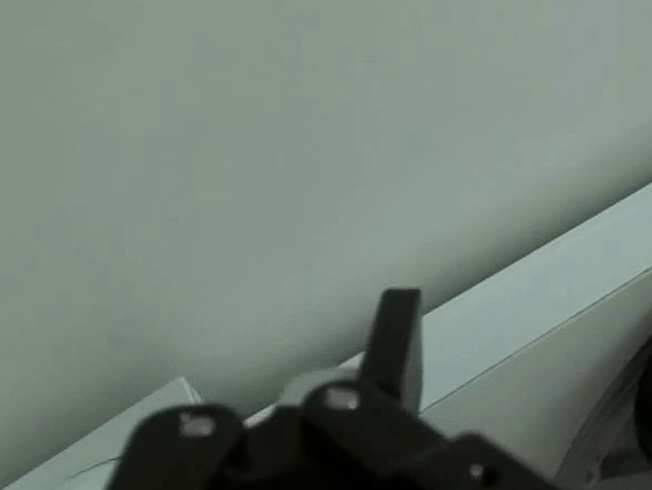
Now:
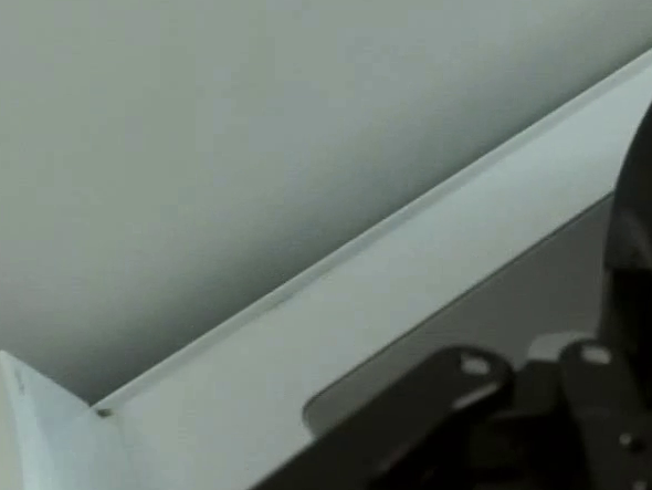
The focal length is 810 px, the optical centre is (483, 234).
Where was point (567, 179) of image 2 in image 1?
[590, 274]
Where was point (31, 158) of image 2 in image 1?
[215, 243]
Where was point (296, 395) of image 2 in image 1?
hidden
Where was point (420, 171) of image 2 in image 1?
[477, 268]
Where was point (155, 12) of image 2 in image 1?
[309, 146]
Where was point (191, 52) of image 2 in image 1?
[327, 174]
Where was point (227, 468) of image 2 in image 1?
hidden
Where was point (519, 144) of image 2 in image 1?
[554, 248]
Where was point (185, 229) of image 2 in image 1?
[305, 302]
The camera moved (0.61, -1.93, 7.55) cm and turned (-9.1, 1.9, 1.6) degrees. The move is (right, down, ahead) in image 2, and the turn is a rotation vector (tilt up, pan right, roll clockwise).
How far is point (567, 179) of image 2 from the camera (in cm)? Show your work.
Same point in image 1: (590, 274)
Lens distortion: small
Corrected for the turn = (590, 274) rotated by (9.1, -1.9, -1.6) degrees = (562, 142)
Parallax in y = 142 − 179 = -37 px
Pixels from centre = 142 − 234 = -92 px
Depth = (focal length × move down − pixels from centre × move ahead) ÷ parallax = (810 × (-1.93) − (-92) × 7.55) ÷ (-37) = (-1563.3 − (-694.6)) ÷ (-37) = -868.7 ÷ (-37) = 23.5 cm
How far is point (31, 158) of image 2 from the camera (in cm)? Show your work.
Same point in image 1: (215, 243)
Lens distortion: small
Corrected for the turn = (215, 243) rotated by (9.1, -1.9, -1.6) degrees = (180, 121)
Parallax in x = 180 − 31 = 149 px
Pixels from centre = 180 − 483 = -303 px
Depth = (focal length × move right − pixels from centre × move ahead) ÷ parallax = (810 × 0.61 − (-303) × 7.55) ÷ 149 = (494.1 − (-2287.65)) ÷ 149 = 2781.75 ÷ 149 = 18.7 cm
